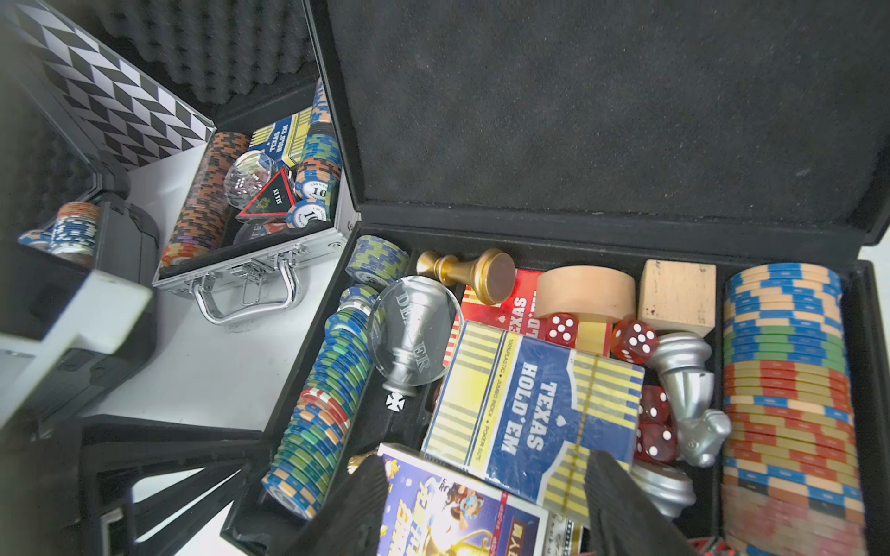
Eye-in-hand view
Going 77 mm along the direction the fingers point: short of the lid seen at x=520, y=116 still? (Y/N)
Y
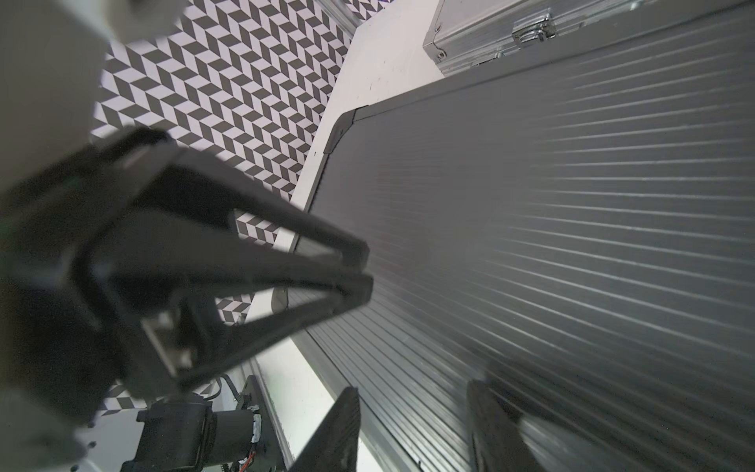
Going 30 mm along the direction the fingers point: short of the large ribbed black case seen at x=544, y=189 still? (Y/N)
Y
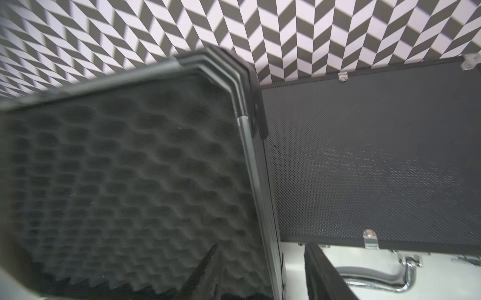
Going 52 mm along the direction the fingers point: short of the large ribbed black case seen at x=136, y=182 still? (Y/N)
N
